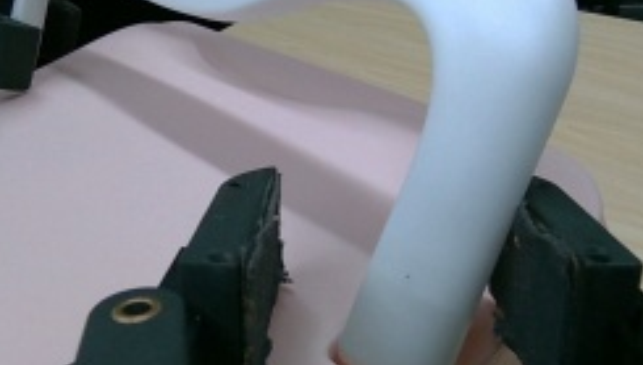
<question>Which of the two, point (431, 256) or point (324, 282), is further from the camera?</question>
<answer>point (324, 282)</answer>
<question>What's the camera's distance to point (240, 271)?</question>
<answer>about 7.0 cm</answer>
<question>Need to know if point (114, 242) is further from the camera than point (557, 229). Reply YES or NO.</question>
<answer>YES</answer>
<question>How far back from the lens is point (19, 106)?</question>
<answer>about 19.7 cm</answer>
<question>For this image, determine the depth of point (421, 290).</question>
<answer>about 7.9 cm</answer>
